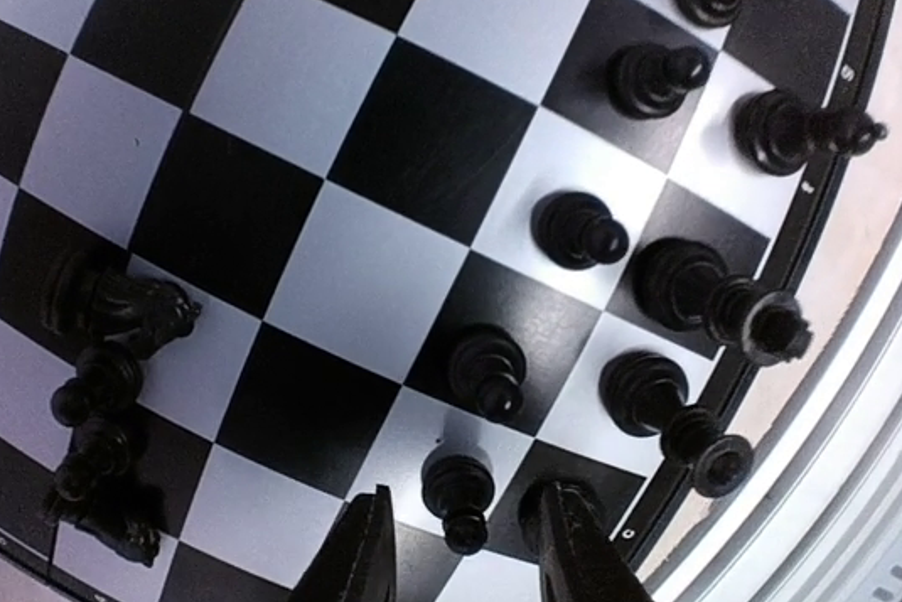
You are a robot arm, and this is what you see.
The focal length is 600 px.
my fingertips and the pawn at (461, 499): how far apart? Roughly is fine.
~2 cm.
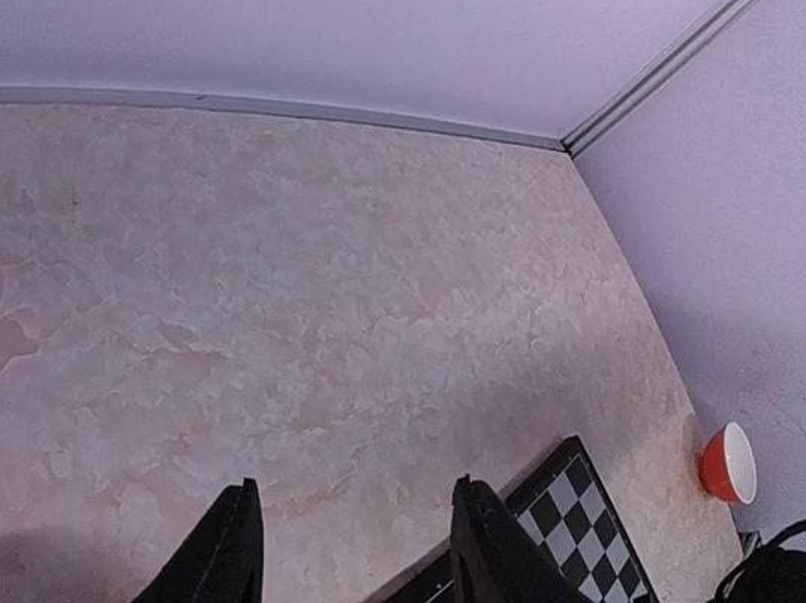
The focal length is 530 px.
my fingertips and the board at (591, 521): how far apart? Roughly is fine.
~43 cm.
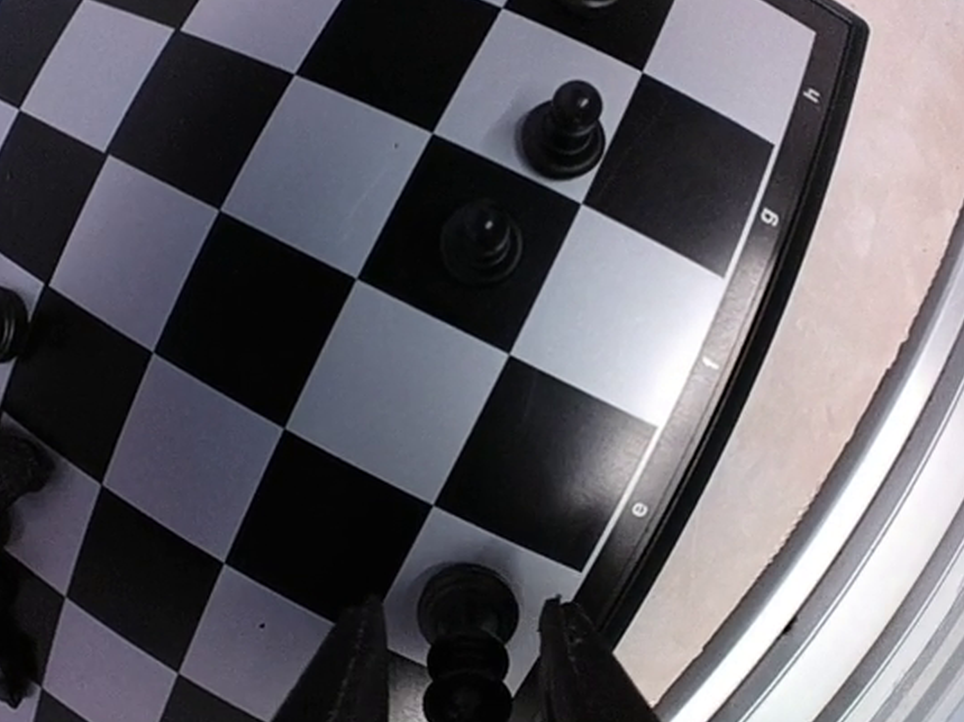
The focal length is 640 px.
my fingertips and the board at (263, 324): how far apart? Roughly is fine.
~7 cm.
